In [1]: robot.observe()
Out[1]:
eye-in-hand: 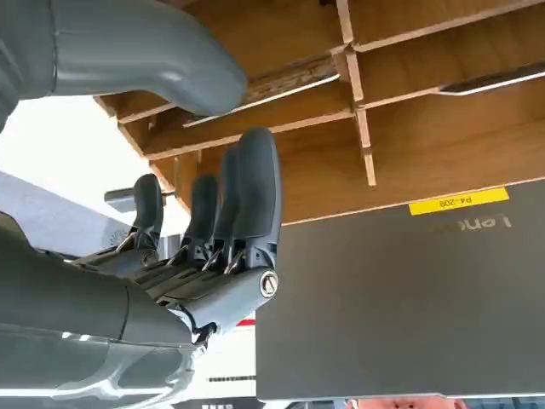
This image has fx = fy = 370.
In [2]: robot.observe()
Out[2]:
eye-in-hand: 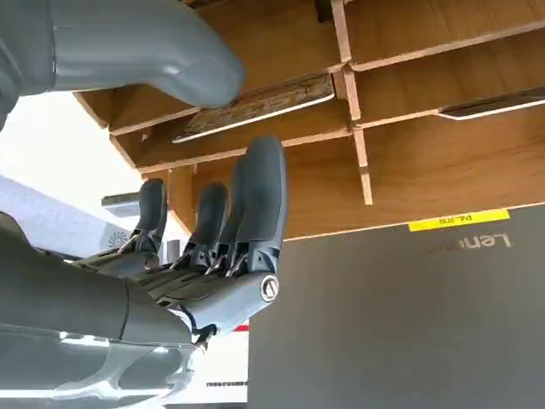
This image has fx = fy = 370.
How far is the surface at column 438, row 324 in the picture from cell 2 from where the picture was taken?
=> 0.271 meters
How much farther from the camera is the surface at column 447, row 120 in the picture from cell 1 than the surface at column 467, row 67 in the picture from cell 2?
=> 0.049 meters
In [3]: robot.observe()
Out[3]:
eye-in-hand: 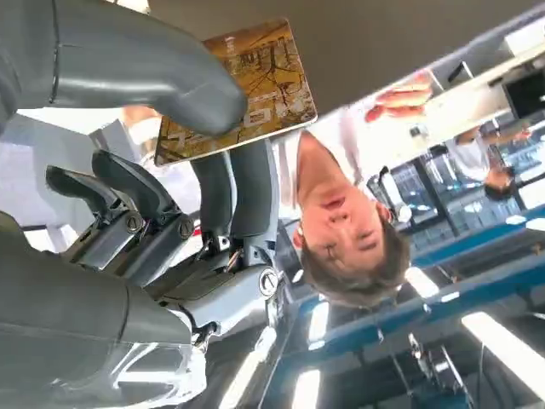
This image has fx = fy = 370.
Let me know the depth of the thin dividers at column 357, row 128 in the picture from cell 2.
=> 0.153 meters
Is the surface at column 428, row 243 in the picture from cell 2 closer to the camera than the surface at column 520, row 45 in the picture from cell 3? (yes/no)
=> Yes
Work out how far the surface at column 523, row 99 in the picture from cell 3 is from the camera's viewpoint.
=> 2.660 meters
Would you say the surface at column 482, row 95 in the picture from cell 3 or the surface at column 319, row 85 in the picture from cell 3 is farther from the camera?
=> The surface at column 482, row 95 in the picture from cell 3
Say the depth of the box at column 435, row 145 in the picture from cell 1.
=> 0.195 meters
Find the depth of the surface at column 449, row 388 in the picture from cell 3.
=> 2.077 meters
